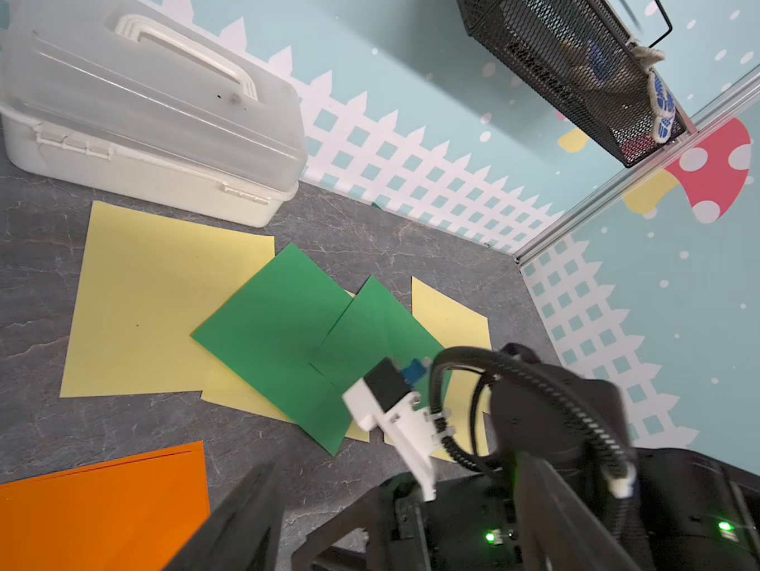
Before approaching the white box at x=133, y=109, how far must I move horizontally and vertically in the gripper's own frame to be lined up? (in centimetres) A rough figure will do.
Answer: 23 to the left, then 6 up
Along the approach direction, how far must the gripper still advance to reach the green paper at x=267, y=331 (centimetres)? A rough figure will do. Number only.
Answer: 29
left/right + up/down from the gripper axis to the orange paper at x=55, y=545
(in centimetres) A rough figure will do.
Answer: 23 to the left, then 17 down
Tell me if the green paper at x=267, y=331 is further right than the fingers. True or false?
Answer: false
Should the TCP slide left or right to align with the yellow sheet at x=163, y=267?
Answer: left
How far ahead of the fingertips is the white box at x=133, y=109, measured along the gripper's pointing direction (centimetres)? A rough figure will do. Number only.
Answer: 29
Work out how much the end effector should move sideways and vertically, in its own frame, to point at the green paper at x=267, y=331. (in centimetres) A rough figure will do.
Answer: 14 to the left, then 16 down
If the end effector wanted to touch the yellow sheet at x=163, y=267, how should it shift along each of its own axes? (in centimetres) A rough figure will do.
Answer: 24 to the left, then 8 down, then 29 forward
